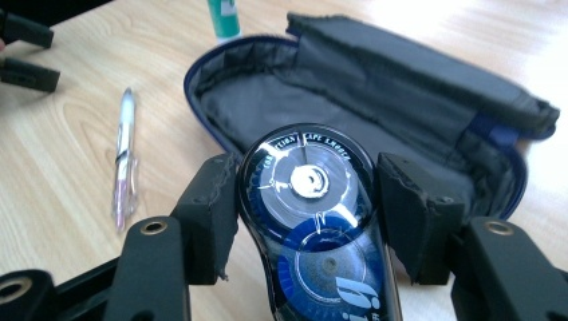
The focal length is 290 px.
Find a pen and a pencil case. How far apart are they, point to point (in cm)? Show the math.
Pen: at (125, 191), depth ≈ 20.1 cm
Pencil case: at (438, 117), depth ≈ 19.1 cm
Difference in the image plane ≈ 21.8 cm
Depth difference = 20.1 - 19.1 = 1.0 cm
Total distance = √(difference in the image plane² + depth difference²) = √(21.8² + 1.0²) = 21.8 cm
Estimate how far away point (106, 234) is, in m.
0.192
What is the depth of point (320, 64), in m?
0.245
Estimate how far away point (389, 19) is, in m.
0.331
